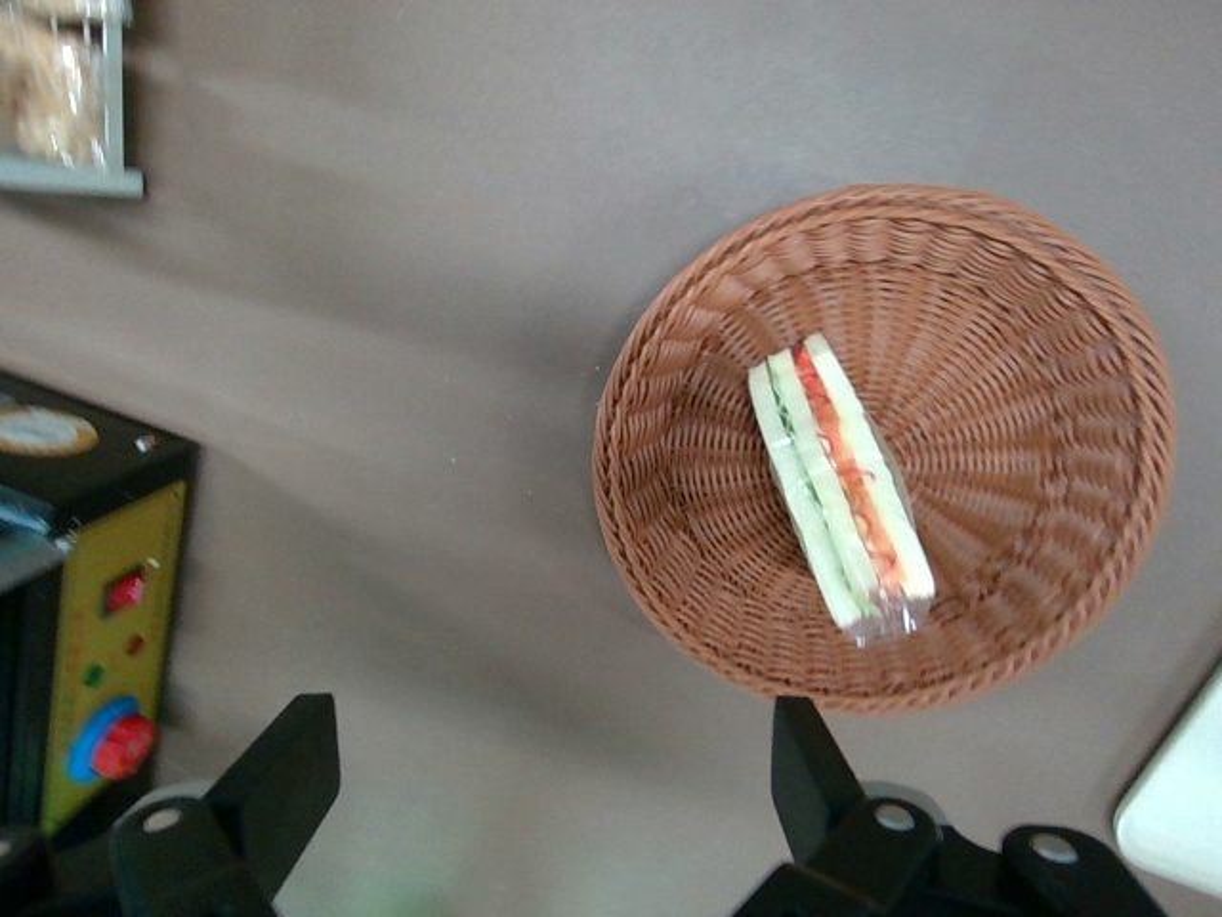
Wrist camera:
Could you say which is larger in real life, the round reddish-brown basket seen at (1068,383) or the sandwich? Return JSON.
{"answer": "round reddish-brown basket"}
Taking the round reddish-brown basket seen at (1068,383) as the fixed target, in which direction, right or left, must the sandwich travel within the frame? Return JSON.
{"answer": "right"}
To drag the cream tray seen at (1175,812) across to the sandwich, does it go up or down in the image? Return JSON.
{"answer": "up"}
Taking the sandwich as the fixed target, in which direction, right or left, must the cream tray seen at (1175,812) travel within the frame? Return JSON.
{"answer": "left"}
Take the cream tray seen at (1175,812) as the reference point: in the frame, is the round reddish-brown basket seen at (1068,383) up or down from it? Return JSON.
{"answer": "up"}
